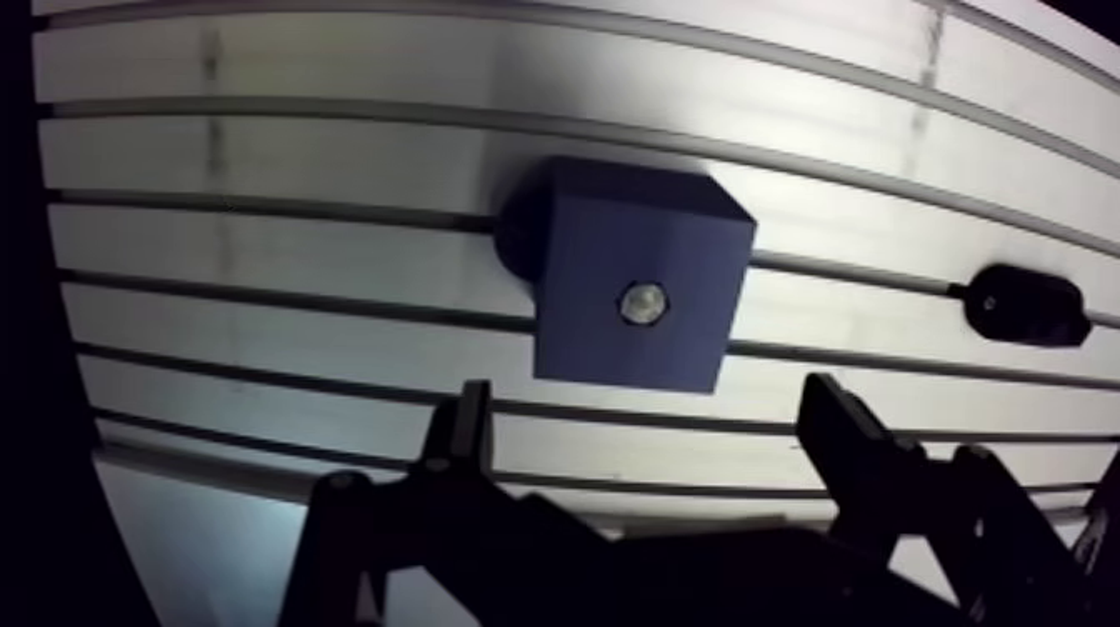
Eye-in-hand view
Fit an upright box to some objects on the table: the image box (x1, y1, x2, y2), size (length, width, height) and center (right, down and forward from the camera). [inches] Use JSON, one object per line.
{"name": "blue box", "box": [533, 158, 755, 392], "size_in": [3.0, 3.0, 2.8], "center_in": [1.1, -0.9, 10.5]}

